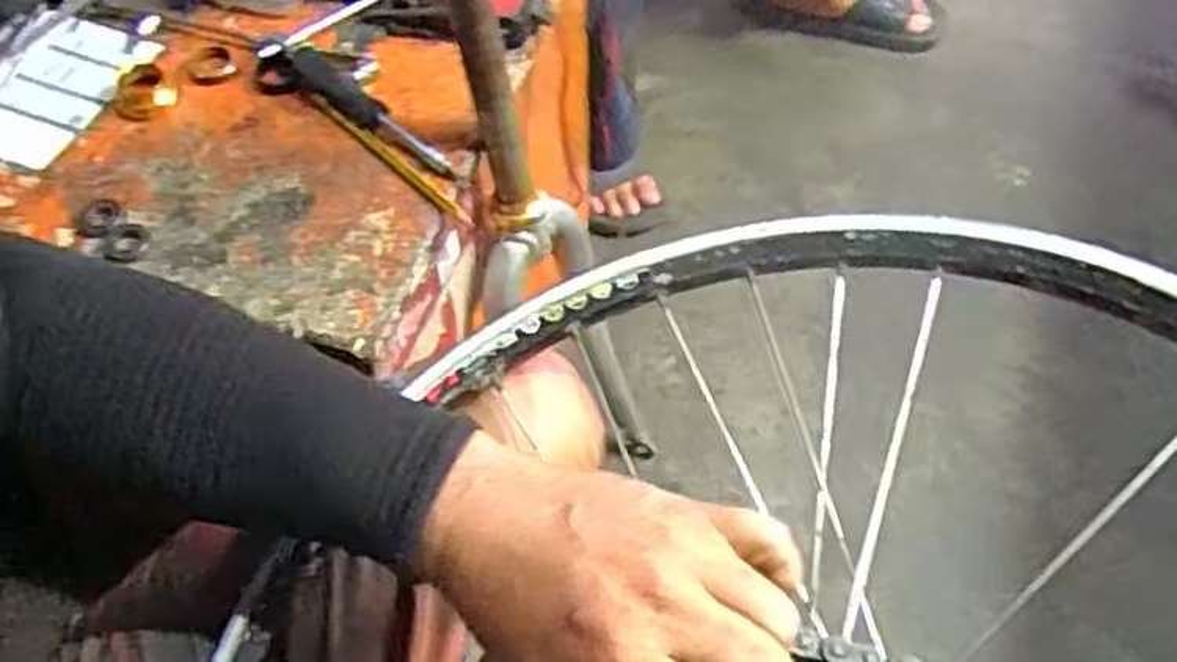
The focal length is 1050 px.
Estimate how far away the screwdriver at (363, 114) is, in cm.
74.1
